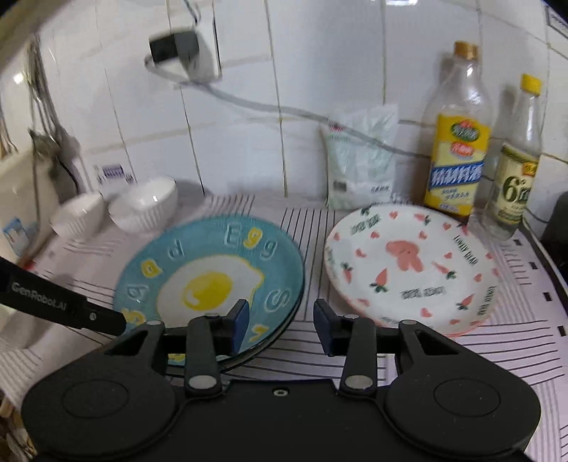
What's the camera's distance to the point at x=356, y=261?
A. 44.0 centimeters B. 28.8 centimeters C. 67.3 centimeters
B
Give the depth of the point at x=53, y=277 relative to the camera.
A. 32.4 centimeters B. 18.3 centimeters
A
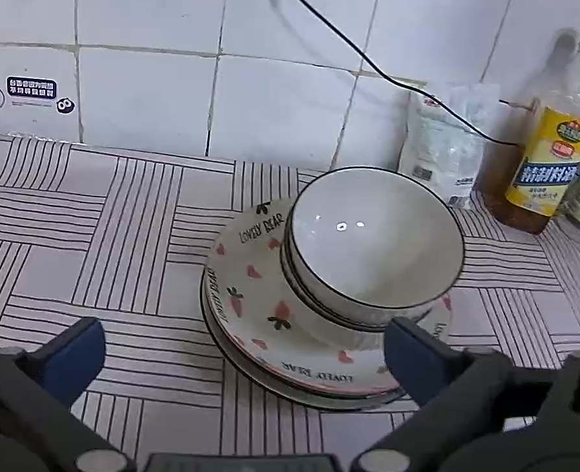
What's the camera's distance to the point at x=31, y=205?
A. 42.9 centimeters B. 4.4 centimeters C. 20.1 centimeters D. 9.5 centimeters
A
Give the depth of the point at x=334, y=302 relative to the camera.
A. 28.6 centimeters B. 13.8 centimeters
A
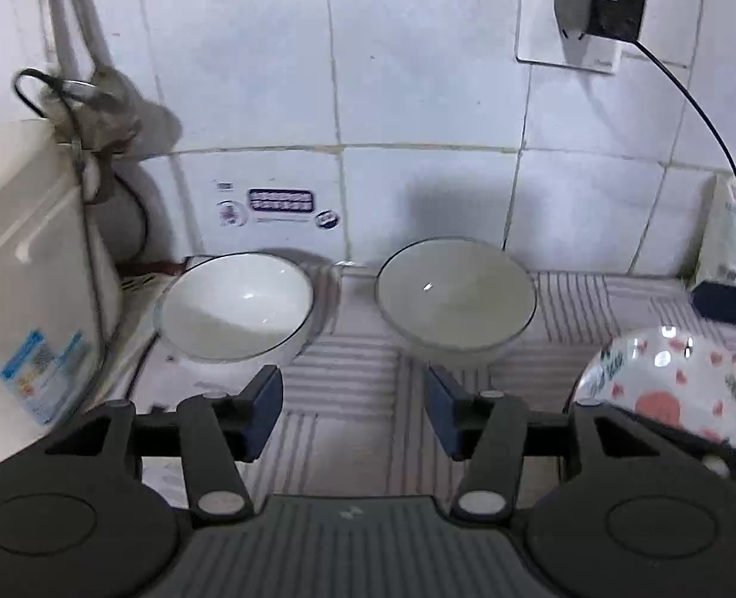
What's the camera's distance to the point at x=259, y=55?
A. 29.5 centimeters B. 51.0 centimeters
A
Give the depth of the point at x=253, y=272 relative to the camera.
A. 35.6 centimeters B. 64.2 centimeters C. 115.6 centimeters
A
